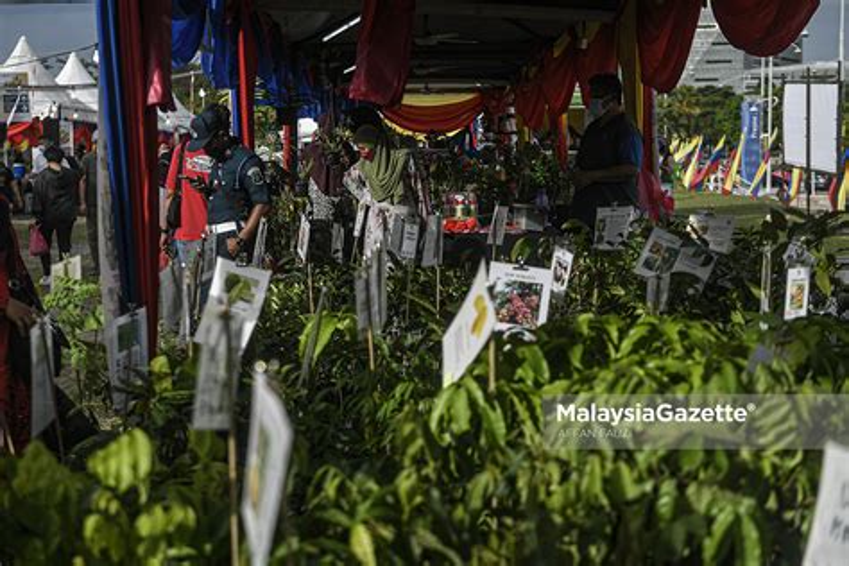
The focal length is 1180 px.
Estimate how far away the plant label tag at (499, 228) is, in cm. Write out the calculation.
Edge pixels: (504, 205), (493, 246)
Physical span ≈ 17.0 cm
Span in the image = sqrt((504 - 493)^2 + (246 - 205)^2) = 42 px
Distance = focal length * physical span / span in the image = 1180 * 17.0 / 42 = 477.6 cm
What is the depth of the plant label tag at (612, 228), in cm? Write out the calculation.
Edge pixels: (614, 206), (614, 250)
Physical span ≈ 17.3 cm
Span in the image = 250 - 206 = 44 px
Distance = focal length * physical span / span in the image = 1180 * 17.3 / 44 = 464.0 cm
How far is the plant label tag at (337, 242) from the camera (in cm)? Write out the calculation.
Edge pixels: (338, 222), (336, 261)
Physical span ≈ 19.8 cm
Span in the image = sqrt((338 - 336)^2 + (261 - 222)^2) = 39 px
Distance = focal length * physical span / span in the image = 1180 * 19.8 / 39 = 599.1 cm
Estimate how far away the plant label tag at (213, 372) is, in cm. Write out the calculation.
Edge pixels: (221, 298), (213, 430)
Physical span ≈ 20.2 cm
Span in the image = sqrt((221 - 213)^2 + (430 - 298)^2) = 132 px
Distance = focal length * physical span / span in the image = 1180 * 20.2 / 132 = 180.6 cm
